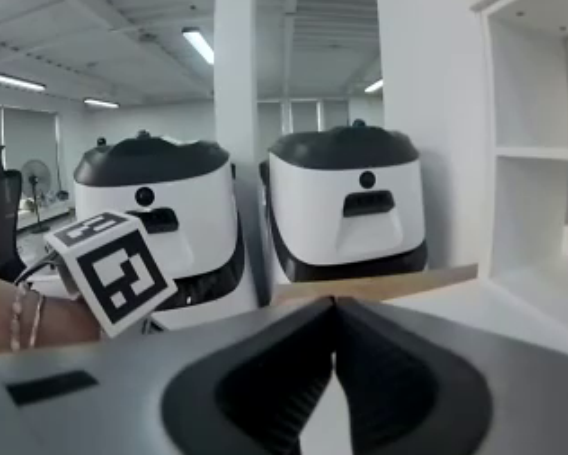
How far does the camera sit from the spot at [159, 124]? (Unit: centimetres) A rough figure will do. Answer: Roughly 589 cm.
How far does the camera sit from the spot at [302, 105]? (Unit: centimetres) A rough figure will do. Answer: Roughly 540 cm.
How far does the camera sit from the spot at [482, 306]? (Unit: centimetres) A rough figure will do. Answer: Roughly 37 cm.
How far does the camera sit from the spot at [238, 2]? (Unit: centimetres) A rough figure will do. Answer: Roughly 123 cm.
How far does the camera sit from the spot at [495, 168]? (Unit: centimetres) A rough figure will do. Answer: Roughly 35 cm.
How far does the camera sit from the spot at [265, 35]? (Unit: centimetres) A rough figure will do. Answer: Roughly 303 cm.
